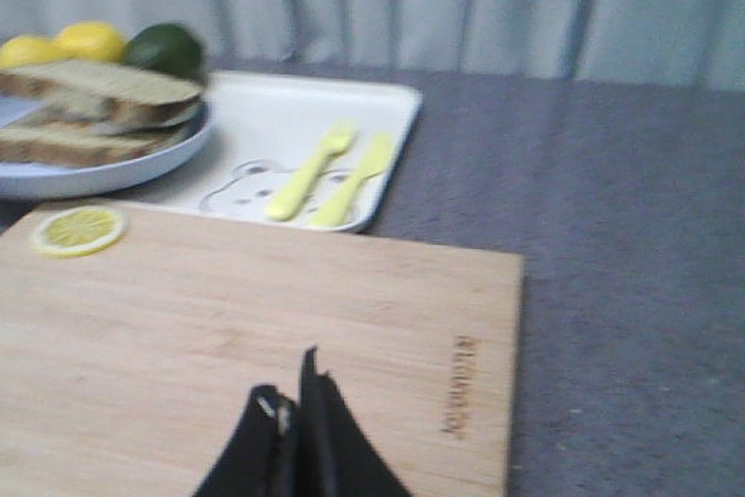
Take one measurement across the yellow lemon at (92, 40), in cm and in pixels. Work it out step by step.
True size: about 6.6 cm
Opposite edges: (55, 37), (125, 43)
Size in pixels = sqrt((125 - 55)^2 + (43 - 37)^2) = 70 px
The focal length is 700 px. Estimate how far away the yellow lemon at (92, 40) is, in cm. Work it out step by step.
Depth = focal length * true size / size in pixels = 700 * 6.6 / 70 = 66.0 cm
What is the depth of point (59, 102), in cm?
53.8
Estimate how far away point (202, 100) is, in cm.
60.0
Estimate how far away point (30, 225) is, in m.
0.475
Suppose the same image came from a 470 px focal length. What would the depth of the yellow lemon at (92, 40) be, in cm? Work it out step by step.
Depth = focal length * true size / size in pixels = 470 * 6.6 / 70 = 44.3 cm
